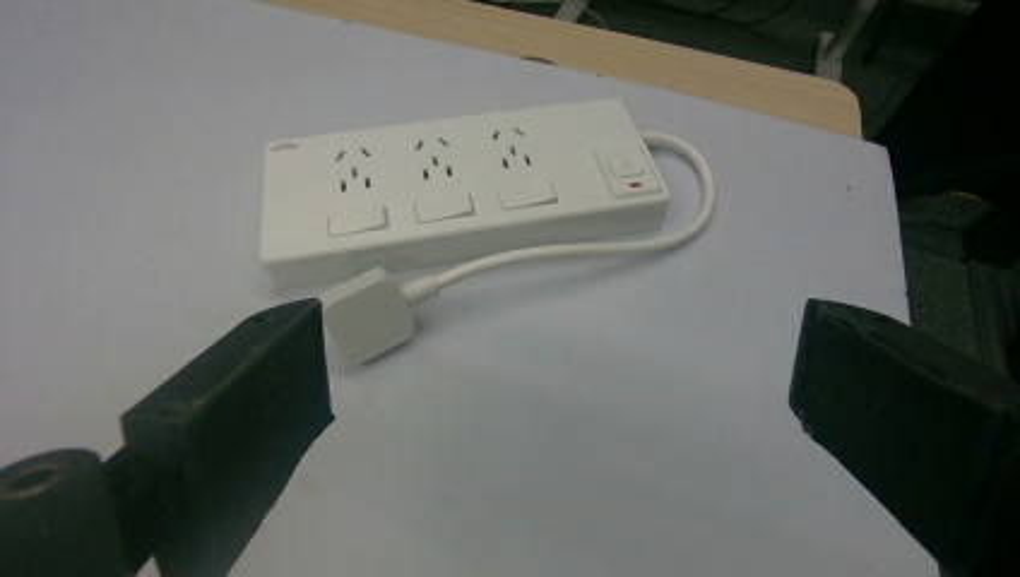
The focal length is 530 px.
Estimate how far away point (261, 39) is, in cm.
38.9
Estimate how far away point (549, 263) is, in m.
0.28
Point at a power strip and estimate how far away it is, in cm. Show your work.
Pixel: (402, 198)
Endpoints: (262, 215), (654, 165)
Size in the image = √((654 - 262)² + (215 - 165)²) = 395 px
Real size ≈ 20.9 cm
Distance from the camera = focal length · real size / size in the image = 530 · 20.9 / 395 = 28.0 cm
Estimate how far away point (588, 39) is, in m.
0.44
